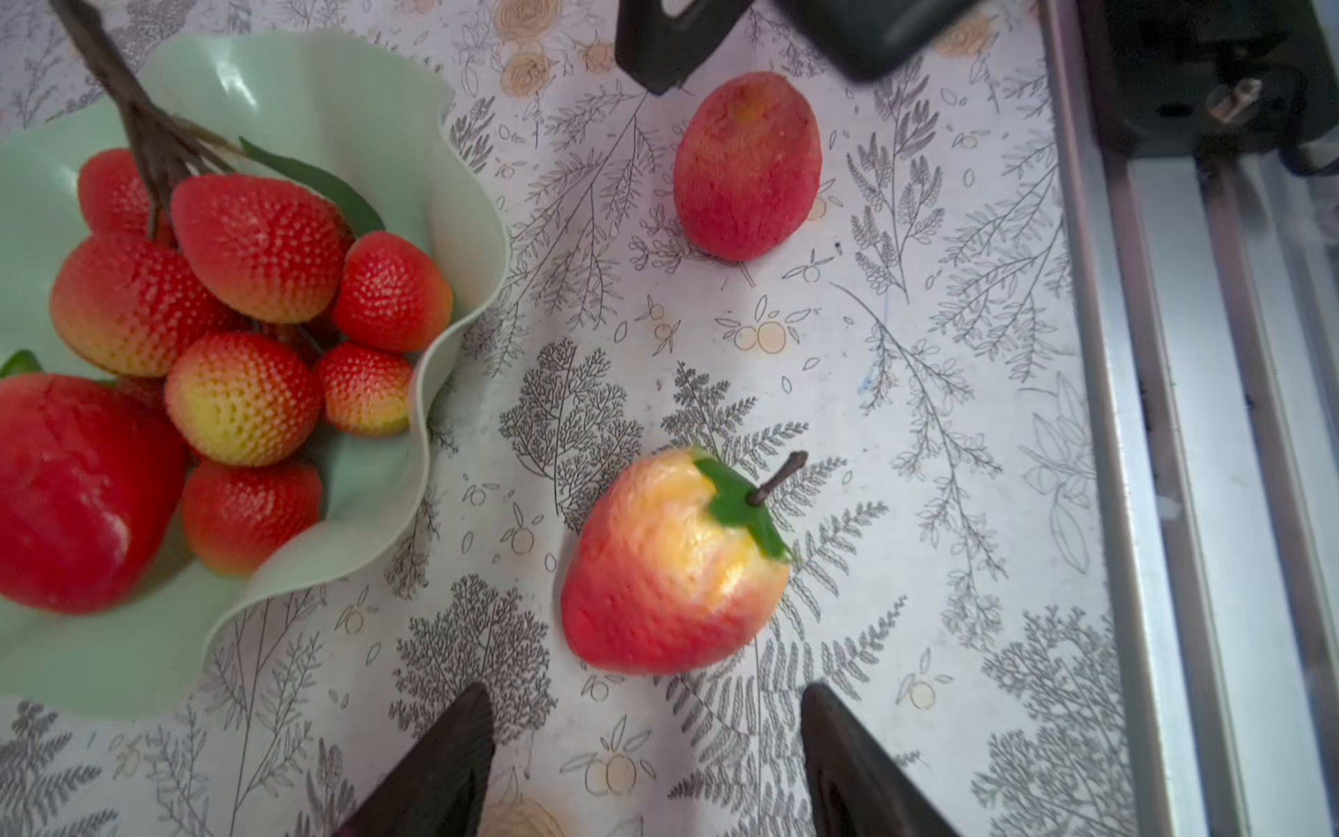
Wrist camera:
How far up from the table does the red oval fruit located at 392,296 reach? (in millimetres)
54
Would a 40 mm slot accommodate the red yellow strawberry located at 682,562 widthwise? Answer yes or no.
no
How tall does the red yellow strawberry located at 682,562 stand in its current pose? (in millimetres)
52
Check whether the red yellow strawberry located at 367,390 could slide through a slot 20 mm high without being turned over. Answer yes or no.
no
